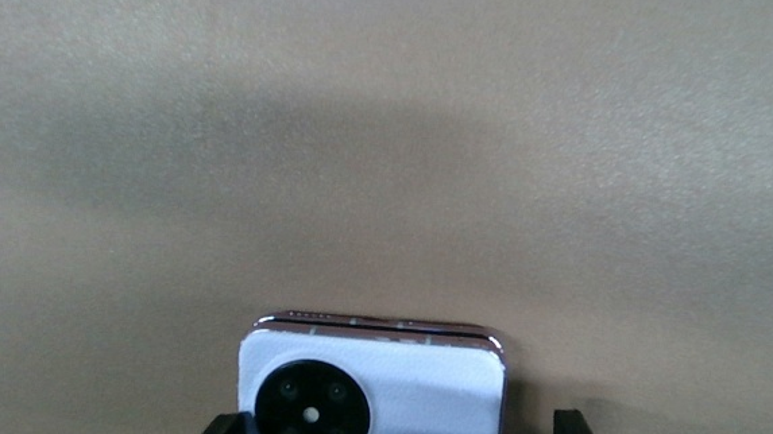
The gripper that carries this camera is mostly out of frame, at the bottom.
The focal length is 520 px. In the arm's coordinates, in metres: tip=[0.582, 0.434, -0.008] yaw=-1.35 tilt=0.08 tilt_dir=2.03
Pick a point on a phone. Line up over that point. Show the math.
Phone: at (375, 411)
Where the gripper would land: (400, 421)
Error right in the picture ≈ -0.005 m
Error up in the picture ≈ 0.011 m
Picture right, in the arm's axes = (cos(yaw), sin(yaw)) = (cos(-1.35), sin(-1.35)) = (0.219, -0.976)
Picture up, in the arm's axes = (-sin(yaw), cos(yaw)) = (0.976, 0.219)
Move = error right × picture right + error up × picture up = -0.005 × (0.219, -0.976) + 0.011 × (0.976, 0.219) = (0.010, 0.007) m
Goal = tip + move = (0.582, 0.434) + (0.010, 0.007) = (0.592, 0.441) m
Length of the move = √(0.010² + 0.007²) = 0.012 m
Already lined up (within 0.02 m)? 0.012 < 0.02, so yes
